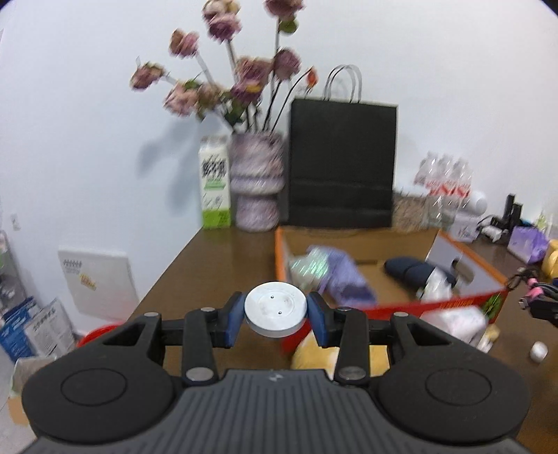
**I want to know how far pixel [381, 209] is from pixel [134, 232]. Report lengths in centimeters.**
approximately 78.3 centimeters

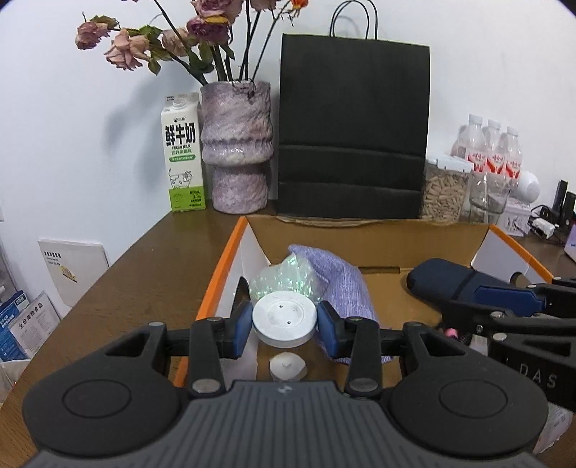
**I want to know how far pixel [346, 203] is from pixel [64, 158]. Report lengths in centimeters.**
approximately 81.7 centimeters

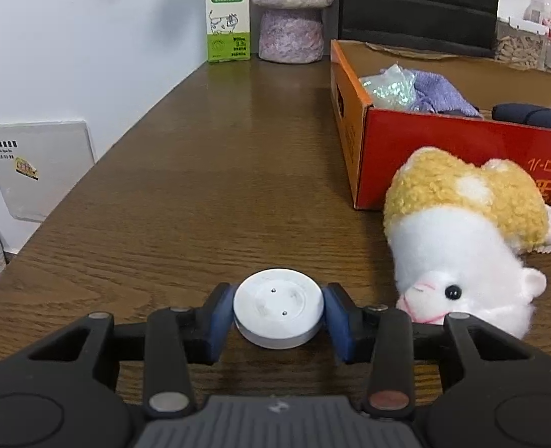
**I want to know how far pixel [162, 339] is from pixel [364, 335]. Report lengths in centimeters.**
approximately 5.5 centimeters

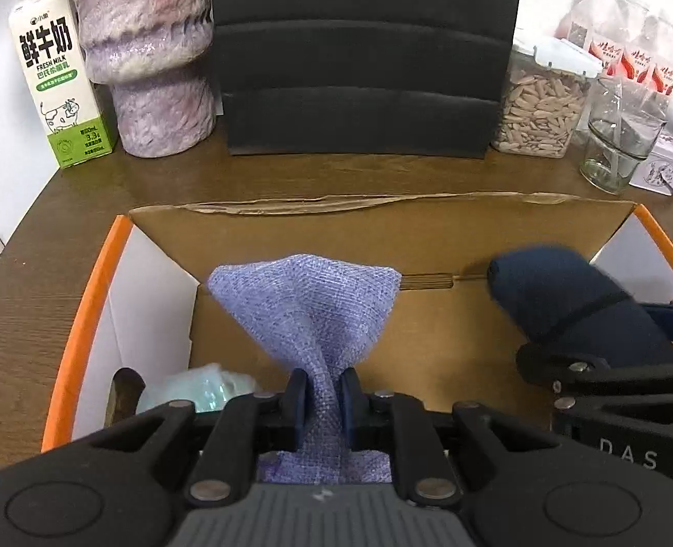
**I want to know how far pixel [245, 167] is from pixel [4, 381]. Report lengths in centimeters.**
approximately 27.7 centimeters

